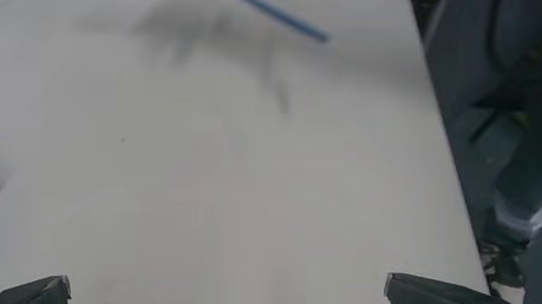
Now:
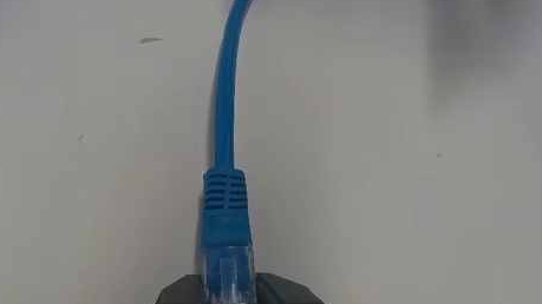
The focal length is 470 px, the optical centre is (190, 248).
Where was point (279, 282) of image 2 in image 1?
on the gripper
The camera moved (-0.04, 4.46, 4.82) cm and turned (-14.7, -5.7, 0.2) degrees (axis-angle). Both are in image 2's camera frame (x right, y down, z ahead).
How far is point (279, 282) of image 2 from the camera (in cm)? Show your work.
Match in image 1: it moves with the camera, so can't triangulate
Depth by eye ~ 8.8 cm
